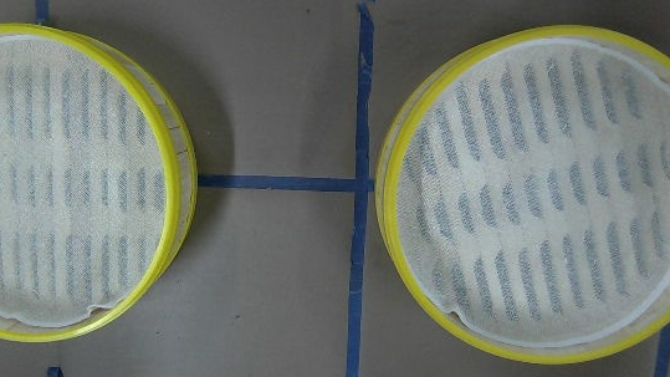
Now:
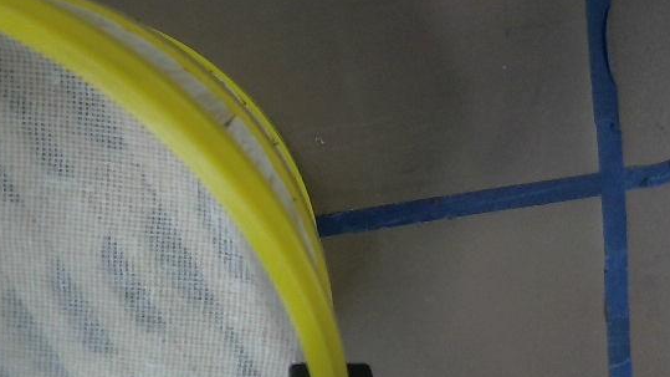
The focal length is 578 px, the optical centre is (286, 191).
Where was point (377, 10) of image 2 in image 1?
[248, 69]
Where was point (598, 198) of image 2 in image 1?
[352, 193]
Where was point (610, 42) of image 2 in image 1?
[368, 110]
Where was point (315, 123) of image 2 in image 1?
[206, 123]
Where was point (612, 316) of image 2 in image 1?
[353, 263]
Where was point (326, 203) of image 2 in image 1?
[206, 168]
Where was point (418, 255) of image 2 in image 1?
[251, 207]
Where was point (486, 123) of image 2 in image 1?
[297, 141]
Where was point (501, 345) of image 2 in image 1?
[290, 268]
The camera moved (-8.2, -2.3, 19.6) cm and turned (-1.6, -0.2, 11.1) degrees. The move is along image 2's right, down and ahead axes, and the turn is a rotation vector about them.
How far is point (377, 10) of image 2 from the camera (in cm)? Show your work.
Same point in image 1: (248, 69)
Lens distortion: small
Corrected for the turn = (248, 69) rotated by (1.6, 0.2, -11.1) degrees = (225, 62)
Parallax in x = 225 - 377 = -152 px
Pixels from centre = 225 - 286 = -61 px
Depth = (focal length · move right - pixels from centre · move ahead) / parallax = (578 · (-8.2) - (-61) · 19.6) / (-152) = (-4739.6 - (-1195.6)) / (-152) = -3544 / (-152) = 23.3 cm
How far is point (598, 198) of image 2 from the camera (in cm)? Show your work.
Same point in image 1: (352, 193)
Lens distortion: small
Corrected for the turn = (352, 193) rotated by (1.6, 0.2, -11.1) degrees = (352, 164)
Parallax in x = 352 - 598 = -246 px
Pixels from centre = 352 - 286 = 66 px
Depth = (focal length · move right - pixels from centre · move ahead) / parallax = (578 · (-8.2) - 66 · 19.6) / (-246) = (-4739.6 - 1293.6) / (-246) = -6033.2 / (-246) = 24.5 cm
